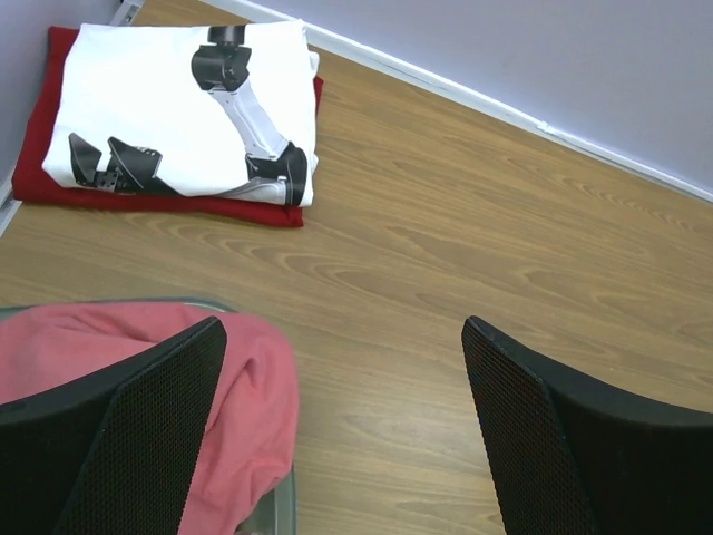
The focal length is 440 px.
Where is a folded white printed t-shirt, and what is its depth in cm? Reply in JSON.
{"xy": [145, 89], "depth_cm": 42.9}
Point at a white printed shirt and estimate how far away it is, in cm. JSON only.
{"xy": [167, 100], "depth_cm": 43.1}
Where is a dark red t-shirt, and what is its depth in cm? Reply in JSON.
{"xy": [39, 178], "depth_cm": 39.5}
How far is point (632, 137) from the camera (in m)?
0.662
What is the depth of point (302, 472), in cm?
40.2
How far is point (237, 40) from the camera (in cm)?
46.8
